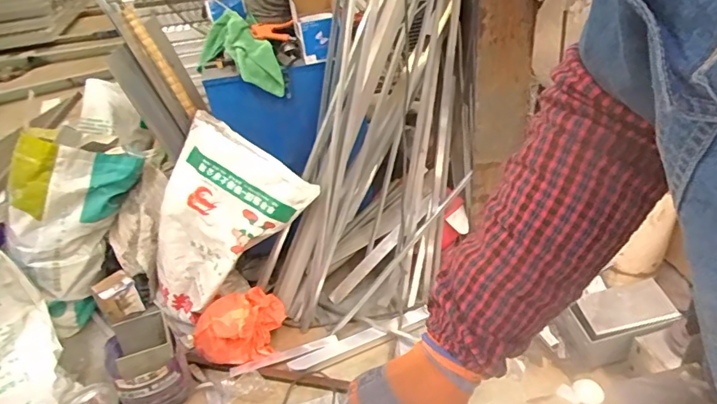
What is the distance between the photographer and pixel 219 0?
1.61 m

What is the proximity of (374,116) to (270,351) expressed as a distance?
81.2cm

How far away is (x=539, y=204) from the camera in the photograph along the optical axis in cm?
38.4

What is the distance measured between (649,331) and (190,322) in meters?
1.37

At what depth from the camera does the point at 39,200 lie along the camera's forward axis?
1466mm

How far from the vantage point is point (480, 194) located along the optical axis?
1595mm

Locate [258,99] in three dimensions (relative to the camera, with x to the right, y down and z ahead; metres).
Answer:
(-0.305, -0.315, 1.499)

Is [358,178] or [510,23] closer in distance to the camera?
[510,23]

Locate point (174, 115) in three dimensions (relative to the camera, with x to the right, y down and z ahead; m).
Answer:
(-0.642, -0.301, 1.709)

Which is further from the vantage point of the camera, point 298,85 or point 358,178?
point 358,178

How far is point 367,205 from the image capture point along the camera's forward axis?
176.1cm

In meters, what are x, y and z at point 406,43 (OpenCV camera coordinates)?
(0.145, -0.479, 1.474)

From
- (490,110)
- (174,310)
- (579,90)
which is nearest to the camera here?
(579,90)

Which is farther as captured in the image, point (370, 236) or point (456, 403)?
point (370, 236)

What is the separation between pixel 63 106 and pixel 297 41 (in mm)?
1202

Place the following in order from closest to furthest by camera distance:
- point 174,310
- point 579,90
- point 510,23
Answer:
point 579,90, point 510,23, point 174,310

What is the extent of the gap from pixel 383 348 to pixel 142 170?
3.300 ft

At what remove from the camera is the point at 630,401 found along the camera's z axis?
49.7 cm

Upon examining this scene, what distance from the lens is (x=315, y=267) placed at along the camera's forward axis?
5.331 ft

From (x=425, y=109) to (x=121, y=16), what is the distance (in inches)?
40.01

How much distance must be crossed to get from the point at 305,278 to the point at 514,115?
2.771 ft

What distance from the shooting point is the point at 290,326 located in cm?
158.7

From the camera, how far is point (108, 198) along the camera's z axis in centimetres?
158.4
